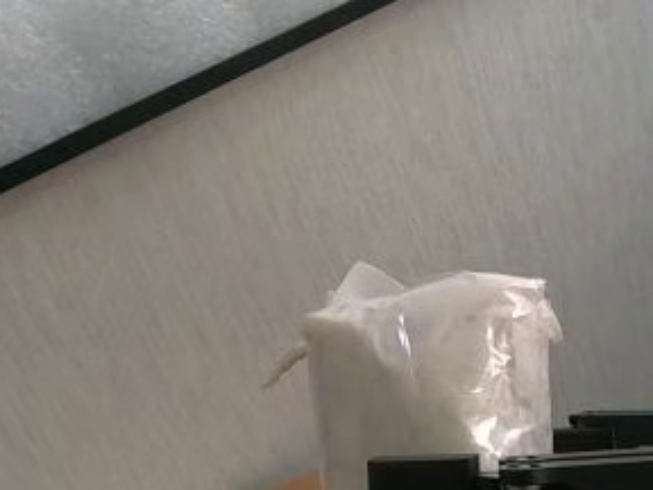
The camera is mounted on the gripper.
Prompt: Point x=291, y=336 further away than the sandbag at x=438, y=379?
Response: Yes.

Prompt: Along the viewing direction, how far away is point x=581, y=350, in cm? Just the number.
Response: 71.2

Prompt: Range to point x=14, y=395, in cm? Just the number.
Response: 50.3

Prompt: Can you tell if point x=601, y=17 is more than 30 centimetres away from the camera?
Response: Yes.

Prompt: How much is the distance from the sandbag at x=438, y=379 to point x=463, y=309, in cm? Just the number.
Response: 1.4

